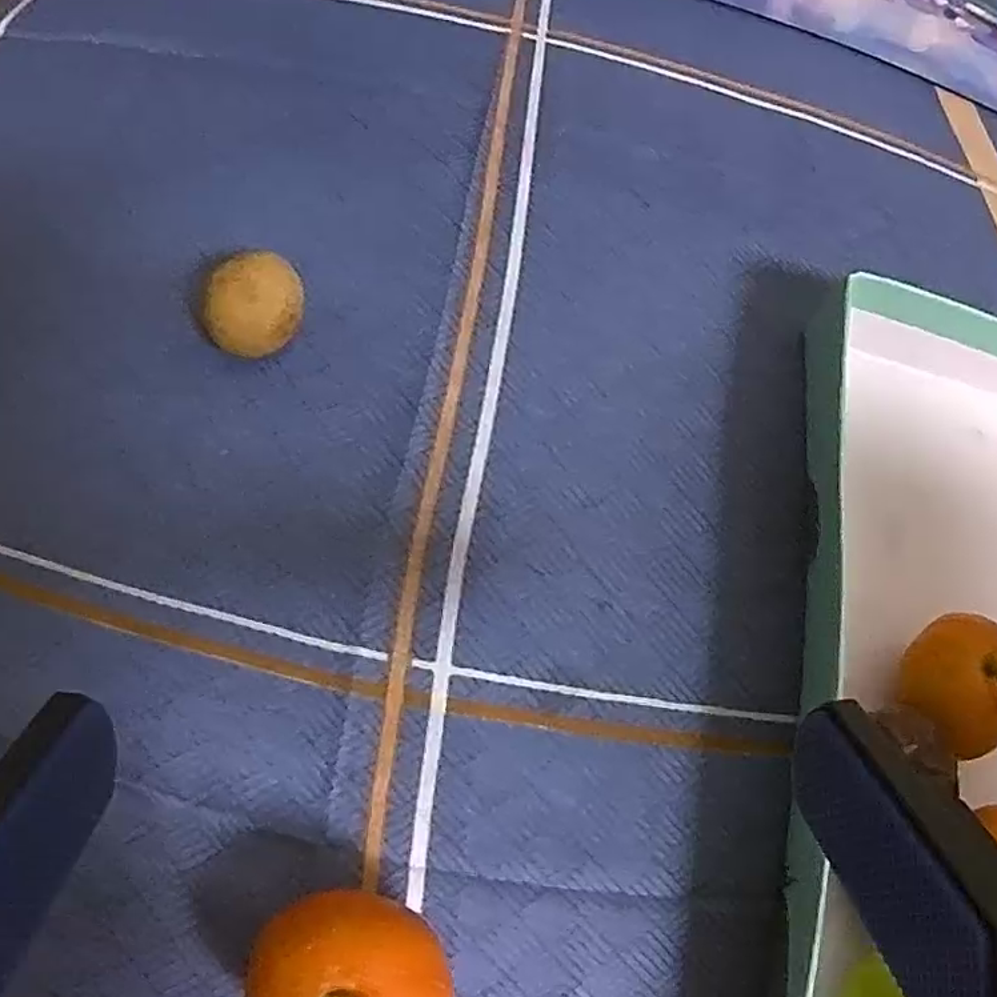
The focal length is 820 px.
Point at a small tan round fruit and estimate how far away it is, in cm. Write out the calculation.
Pixel: (251, 305)
Endpoints: (246, 360), (254, 250)
Apparent span = √((254 − 246)² + (360 − 250)²) = 110 px
Physical span ≈ 2.7 cm
Depth = focal length × physical span / apparent span = 820 × 2.7 / 110 = 20.1 cm
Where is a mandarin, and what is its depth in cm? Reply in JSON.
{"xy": [348, 985], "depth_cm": 12.0}
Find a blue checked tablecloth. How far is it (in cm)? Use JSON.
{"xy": [35, 456], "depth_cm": 18.3}
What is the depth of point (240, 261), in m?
0.190
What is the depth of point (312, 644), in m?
0.175
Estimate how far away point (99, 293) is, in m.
0.205
